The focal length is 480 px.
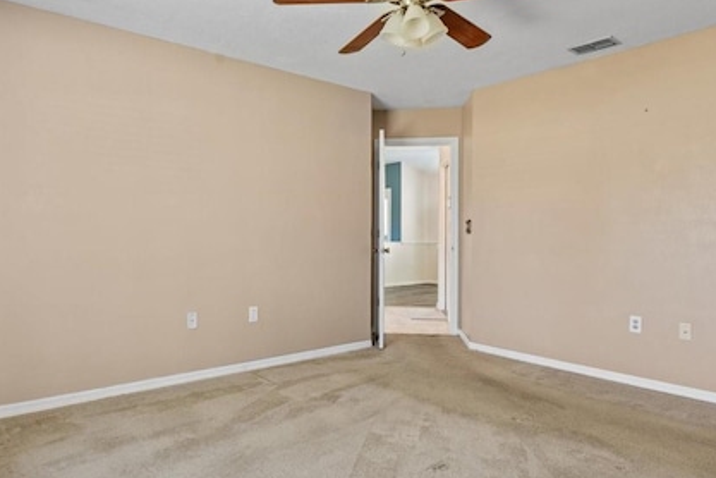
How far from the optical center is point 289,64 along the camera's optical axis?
149 inches

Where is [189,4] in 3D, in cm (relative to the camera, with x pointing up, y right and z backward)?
(136, -99, -273)

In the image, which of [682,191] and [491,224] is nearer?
[682,191]

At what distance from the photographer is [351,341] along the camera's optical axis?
4.46 metres

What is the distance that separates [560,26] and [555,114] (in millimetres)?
1008

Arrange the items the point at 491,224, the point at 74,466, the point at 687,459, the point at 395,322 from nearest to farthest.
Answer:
1. the point at 74,466
2. the point at 687,459
3. the point at 491,224
4. the point at 395,322

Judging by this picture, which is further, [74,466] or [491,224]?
[491,224]

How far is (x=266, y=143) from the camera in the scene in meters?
3.84

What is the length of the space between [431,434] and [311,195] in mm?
2239

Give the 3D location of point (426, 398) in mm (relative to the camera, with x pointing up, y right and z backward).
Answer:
(-1045, 432, -3220)

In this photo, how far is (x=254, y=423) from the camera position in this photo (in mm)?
2674

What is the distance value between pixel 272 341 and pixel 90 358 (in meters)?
1.38

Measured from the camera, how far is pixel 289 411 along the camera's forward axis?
9.44ft

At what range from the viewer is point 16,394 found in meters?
2.62

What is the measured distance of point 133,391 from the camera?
3.07 meters

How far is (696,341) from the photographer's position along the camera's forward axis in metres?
3.47

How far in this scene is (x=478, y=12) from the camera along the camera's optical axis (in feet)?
9.82

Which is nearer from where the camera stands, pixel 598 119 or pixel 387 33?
pixel 387 33

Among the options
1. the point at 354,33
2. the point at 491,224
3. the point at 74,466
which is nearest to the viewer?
the point at 74,466

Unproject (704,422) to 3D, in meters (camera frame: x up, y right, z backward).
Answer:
(-1.06, 1.98, -3.00)

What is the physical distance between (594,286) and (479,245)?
1.08 m

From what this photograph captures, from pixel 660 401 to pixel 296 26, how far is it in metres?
3.37

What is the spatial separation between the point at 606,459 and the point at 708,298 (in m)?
1.66
